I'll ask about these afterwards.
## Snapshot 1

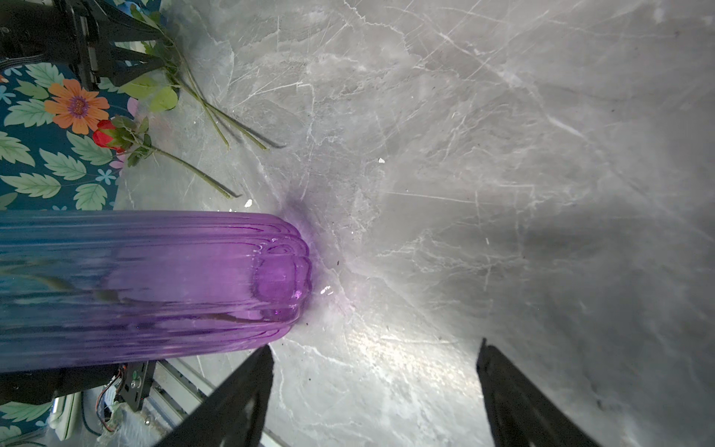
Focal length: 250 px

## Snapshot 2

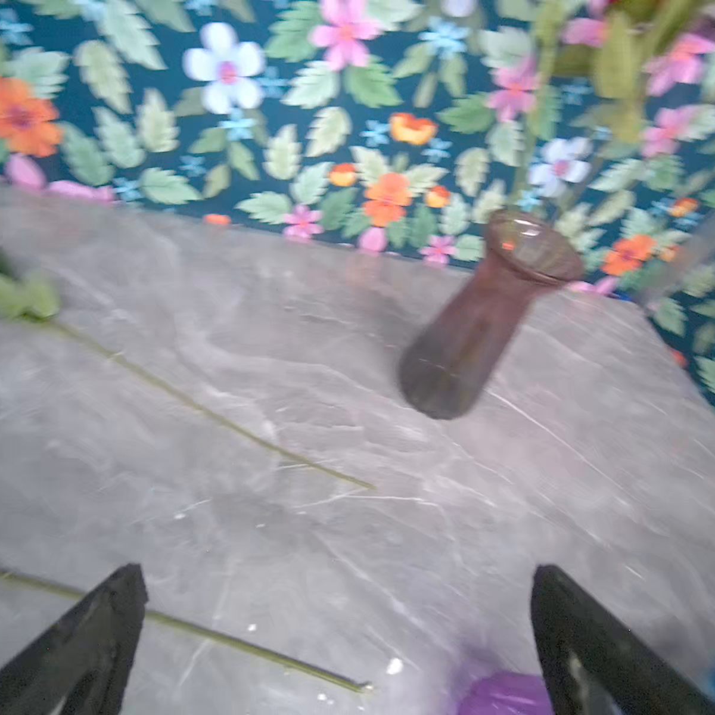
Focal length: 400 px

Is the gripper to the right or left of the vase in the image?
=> left
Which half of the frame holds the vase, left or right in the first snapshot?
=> left
